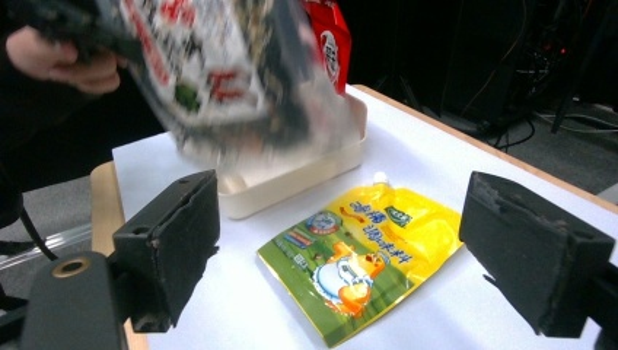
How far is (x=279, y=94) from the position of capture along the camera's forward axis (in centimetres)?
21.6

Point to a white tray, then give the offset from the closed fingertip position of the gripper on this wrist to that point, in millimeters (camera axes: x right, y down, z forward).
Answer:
[292, 178], offset (-28, -5, 287)

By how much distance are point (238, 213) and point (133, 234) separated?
0.330 m

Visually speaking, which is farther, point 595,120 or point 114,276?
point 595,120

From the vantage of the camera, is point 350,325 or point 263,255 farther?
point 263,255

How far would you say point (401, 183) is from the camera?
0.434 metres

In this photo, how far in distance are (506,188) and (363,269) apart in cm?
24.0

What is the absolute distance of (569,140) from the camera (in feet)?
5.127

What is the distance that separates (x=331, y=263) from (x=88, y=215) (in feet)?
4.826

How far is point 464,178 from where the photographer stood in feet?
1.413

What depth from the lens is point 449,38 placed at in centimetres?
137.6

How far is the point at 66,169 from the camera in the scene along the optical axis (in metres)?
1.323

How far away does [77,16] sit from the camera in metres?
0.238

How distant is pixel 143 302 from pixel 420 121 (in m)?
0.564

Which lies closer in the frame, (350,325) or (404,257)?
(350,325)

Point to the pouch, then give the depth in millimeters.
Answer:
(360, 255), 315 millimeters

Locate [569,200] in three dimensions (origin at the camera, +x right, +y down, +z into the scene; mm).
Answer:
(319, 30, 382)

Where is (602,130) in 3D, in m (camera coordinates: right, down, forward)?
(1.464, -0.224, 1.559)

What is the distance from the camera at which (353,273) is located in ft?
0.987
